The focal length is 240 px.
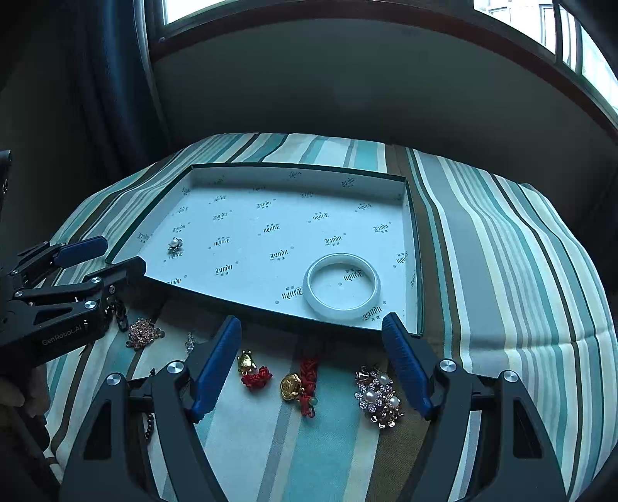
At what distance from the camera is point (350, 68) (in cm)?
51.3

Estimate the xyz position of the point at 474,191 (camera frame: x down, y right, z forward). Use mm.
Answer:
(-128, 310, 356)

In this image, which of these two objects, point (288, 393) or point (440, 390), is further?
point (288, 393)

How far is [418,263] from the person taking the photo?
189 millimetres

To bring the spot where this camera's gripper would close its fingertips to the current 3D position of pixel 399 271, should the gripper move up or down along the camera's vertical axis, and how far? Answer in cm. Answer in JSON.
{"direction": "up", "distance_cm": 2.4}

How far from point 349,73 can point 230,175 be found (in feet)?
1.683

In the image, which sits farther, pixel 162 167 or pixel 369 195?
pixel 162 167

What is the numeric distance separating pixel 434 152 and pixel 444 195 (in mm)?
433

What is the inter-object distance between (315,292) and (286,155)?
0.290 meters

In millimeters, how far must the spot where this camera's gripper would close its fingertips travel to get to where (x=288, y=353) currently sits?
64

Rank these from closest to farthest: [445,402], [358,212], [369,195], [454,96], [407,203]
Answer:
1. [445,402]
2. [407,203]
3. [358,212]
4. [369,195]
5. [454,96]

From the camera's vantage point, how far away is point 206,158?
0.458m

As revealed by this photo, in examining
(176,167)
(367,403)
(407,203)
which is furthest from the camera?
(176,167)

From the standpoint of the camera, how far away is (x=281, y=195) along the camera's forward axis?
310mm

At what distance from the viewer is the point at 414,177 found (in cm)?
37.2

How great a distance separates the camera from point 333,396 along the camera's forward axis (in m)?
0.153

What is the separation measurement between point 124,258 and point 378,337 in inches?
11.71

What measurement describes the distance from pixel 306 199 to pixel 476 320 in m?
0.247

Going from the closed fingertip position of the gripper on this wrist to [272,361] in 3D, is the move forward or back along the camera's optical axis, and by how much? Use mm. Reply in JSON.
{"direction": "forward", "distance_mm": 43}

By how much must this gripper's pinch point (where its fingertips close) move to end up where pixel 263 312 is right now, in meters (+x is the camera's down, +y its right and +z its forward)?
(0.002, -0.035, 0.035)

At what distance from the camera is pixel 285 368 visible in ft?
0.553

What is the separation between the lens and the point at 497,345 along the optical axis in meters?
0.161

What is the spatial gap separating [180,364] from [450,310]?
8.50 inches

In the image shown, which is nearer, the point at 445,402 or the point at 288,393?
the point at 445,402

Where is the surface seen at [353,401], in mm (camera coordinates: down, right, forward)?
(105, 31, 150)

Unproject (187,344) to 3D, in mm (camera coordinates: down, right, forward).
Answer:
(75, -108, 176)

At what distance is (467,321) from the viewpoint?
0.594 feet
